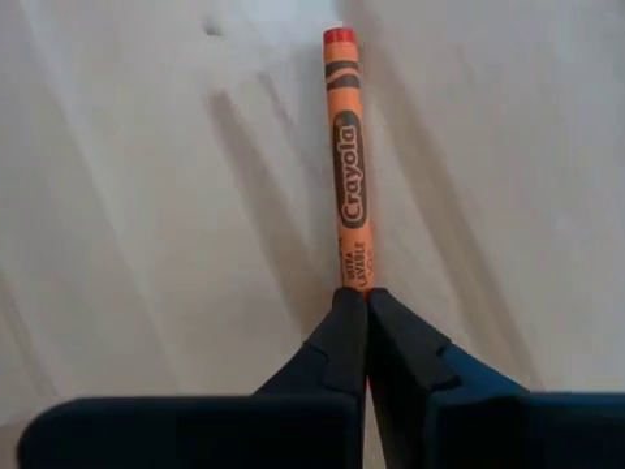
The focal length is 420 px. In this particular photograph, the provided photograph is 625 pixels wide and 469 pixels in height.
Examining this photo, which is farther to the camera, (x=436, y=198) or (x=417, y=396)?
(x=436, y=198)

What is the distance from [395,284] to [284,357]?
0.04 meters

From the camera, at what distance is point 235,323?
125 mm

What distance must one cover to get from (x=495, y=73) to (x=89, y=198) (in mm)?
121

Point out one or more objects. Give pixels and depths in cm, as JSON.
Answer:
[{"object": "orange crayon", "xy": [349, 170], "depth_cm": 10.4}]

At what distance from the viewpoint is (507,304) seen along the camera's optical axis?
4.20 inches

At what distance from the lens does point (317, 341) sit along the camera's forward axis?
2.93 inches

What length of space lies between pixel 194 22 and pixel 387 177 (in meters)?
0.07

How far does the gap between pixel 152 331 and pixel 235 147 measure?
0.204 feet

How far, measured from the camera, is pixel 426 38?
10.5 cm

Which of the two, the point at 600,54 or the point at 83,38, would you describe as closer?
the point at 600,54

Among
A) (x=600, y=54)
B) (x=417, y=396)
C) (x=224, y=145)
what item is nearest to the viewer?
(x=417, y=396)

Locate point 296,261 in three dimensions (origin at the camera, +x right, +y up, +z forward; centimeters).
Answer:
(-0.4, -0.7, 11.9)

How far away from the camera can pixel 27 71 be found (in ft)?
0.44

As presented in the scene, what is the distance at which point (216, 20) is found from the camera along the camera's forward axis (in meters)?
0.12

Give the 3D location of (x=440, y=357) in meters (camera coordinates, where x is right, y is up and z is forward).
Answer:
(0.021, -0.020, 0.068)

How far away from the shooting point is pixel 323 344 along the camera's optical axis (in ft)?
0.24

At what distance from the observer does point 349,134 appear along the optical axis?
104mm
